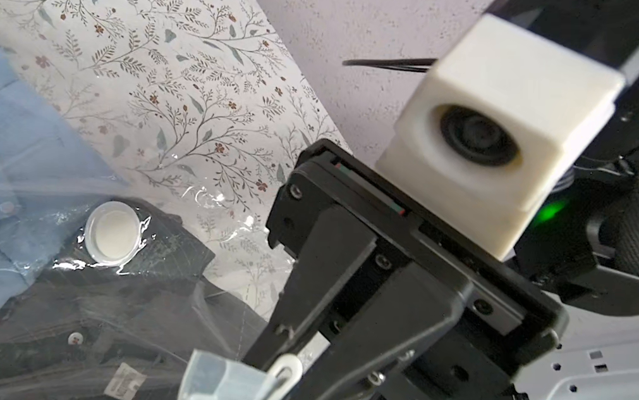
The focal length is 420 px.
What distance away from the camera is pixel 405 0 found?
78.7 centimetres

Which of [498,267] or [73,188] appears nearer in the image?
[498,267]

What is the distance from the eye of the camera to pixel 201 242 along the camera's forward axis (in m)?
0.449

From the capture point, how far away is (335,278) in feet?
0.520

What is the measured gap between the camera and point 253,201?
53.7cm

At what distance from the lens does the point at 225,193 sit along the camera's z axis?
19.95 inches

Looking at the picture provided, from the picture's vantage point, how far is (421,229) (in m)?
0.180

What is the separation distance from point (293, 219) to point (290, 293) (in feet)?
0.152

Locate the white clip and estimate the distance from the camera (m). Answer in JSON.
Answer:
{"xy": [284, 366], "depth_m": 0.141}

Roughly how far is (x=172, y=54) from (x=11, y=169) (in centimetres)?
29.0

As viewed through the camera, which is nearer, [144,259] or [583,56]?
[583,56]

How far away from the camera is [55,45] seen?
41.5 cm

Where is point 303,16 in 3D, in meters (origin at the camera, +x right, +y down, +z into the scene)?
(-0.039, -0.345, 0.875)

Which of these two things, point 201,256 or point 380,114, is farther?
point 380,114

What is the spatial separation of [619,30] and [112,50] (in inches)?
19.76

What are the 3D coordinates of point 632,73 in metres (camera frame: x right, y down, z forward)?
(0.057, -0.023, 0.104)

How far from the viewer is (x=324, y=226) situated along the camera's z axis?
169 mm

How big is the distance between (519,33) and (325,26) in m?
0.806
